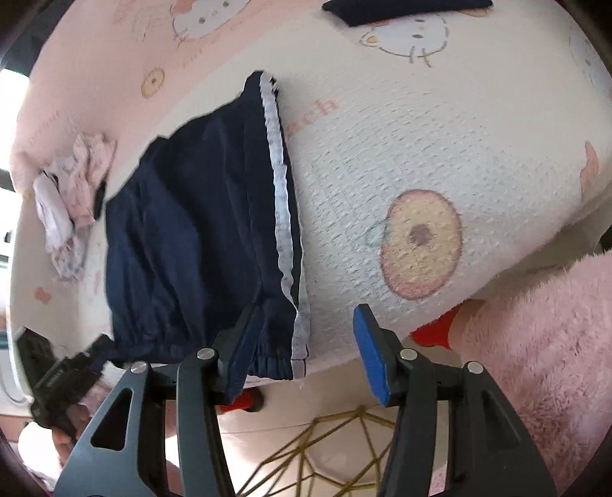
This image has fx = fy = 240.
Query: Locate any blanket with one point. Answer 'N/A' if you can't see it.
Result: [440, 152]
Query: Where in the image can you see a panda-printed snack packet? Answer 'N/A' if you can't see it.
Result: N/A
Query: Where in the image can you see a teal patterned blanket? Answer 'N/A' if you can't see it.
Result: N/A
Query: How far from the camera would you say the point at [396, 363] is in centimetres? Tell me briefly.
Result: The depth is 7.2 cm.
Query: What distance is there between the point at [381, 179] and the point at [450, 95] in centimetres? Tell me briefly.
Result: I get 13.5 cm.
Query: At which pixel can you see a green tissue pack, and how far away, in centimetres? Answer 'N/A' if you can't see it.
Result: N/A
